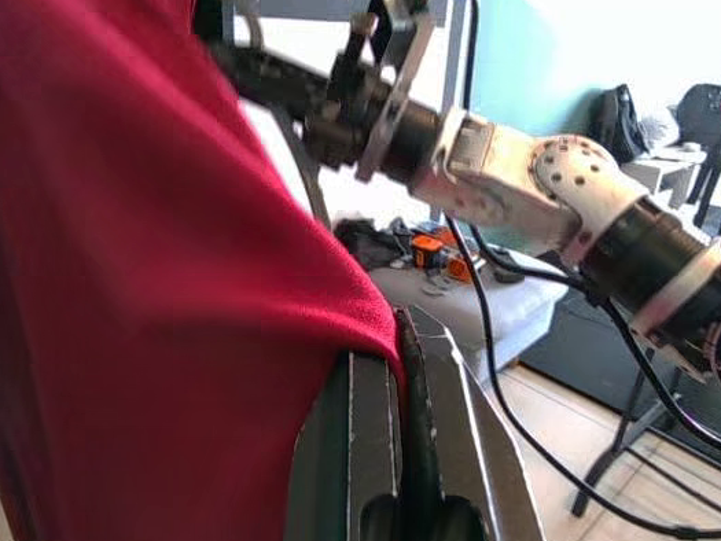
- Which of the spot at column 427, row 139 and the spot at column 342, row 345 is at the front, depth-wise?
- the spot at column 342, row 345
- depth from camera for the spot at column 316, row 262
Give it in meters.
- 0.094 m
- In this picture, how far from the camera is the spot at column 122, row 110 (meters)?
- 0.107 m
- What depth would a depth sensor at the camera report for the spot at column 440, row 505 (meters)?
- 0.065 m
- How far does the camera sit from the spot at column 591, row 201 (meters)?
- 0.303 m
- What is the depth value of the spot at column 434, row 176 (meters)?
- 0.332 m
